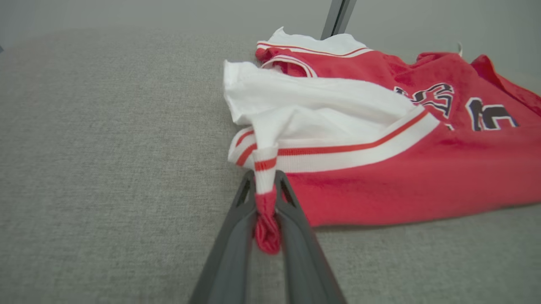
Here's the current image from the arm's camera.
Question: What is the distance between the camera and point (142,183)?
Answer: 122 millimeters

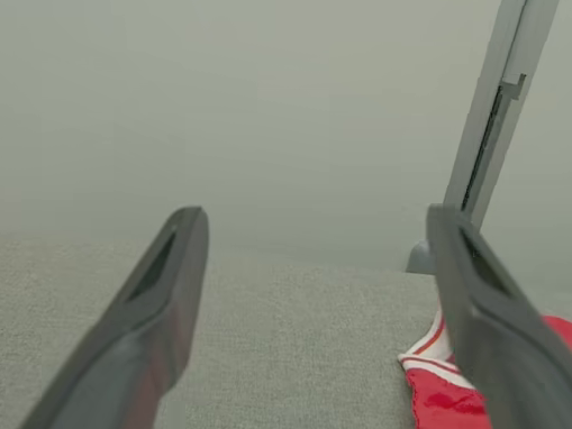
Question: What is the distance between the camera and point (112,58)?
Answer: 689 millimeters

